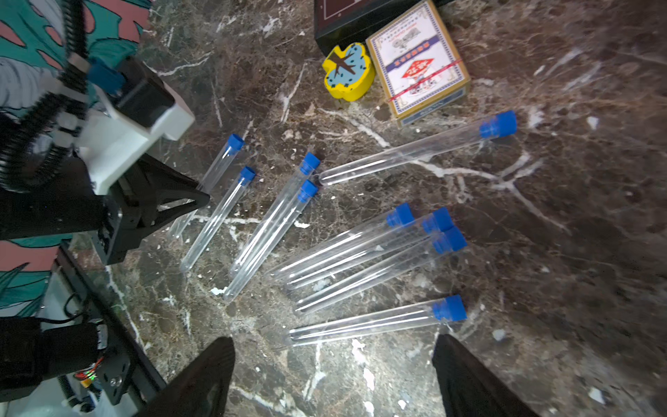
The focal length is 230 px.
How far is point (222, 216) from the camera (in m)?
0.30
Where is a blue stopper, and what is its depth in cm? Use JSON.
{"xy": [449, 308], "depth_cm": 16.3}
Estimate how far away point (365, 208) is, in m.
0.22
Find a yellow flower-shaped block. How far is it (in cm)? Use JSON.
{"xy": [348, 72], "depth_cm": 23.1}
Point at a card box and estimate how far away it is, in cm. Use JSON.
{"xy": [419, 62], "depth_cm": 19.6}
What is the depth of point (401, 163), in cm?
20.3
